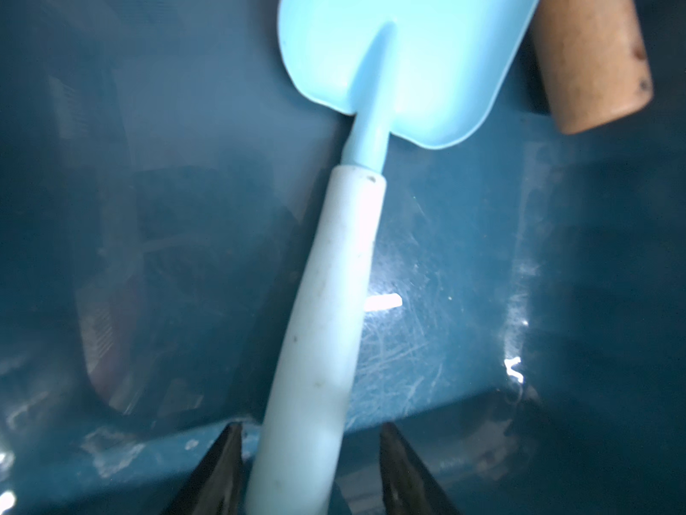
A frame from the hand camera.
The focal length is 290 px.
Which way should you move, and how far in each direction, so you point directly at the wooden handle at (590, 49) in centimeters?
right: 8.3 cm; up: 9.9 cm

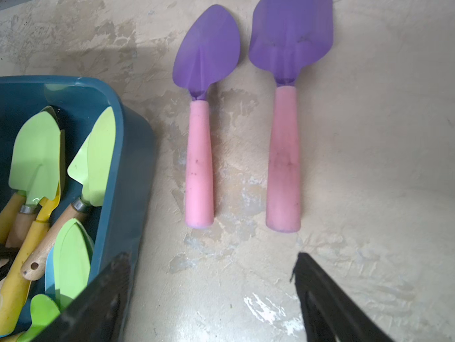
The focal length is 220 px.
Which way should you move, and how far in each direction, so you point directly at the pointed purple shovel at (208, 53) in centimeters?
left: 0.6 cm; up: 6.4 cm

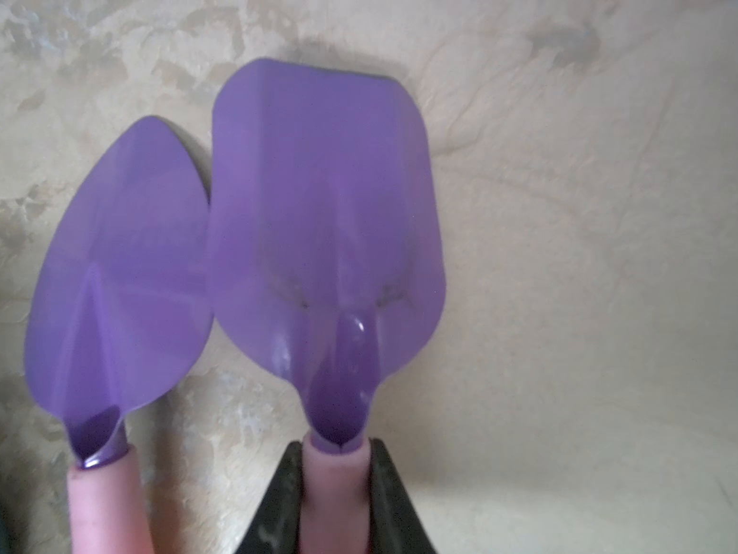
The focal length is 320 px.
Which way should you move, and how far in each direction, so you point directly at the pointed purple shovel at (119, 316) in centimeters?
left: 6.6 cm; up: 3.6 cm

